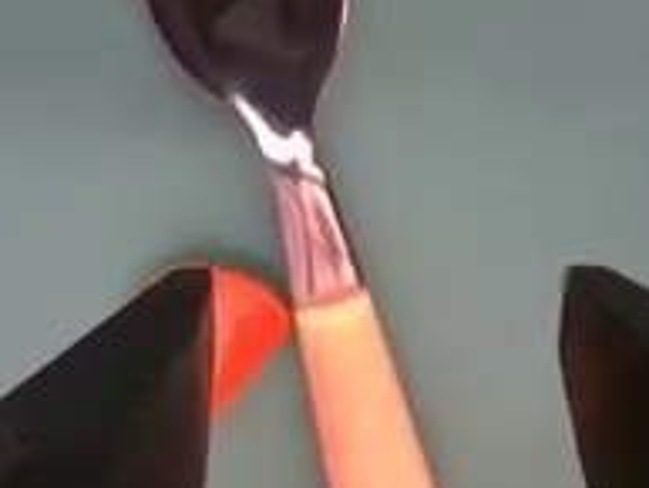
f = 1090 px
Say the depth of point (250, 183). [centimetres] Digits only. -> 13.5
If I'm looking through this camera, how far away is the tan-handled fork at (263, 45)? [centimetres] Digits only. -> 12.2
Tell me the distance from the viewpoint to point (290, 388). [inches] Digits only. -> 6.2
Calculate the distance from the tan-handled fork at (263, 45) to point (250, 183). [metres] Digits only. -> 0.020
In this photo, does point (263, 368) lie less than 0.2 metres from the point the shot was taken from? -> yes
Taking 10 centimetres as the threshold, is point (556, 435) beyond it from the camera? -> yes
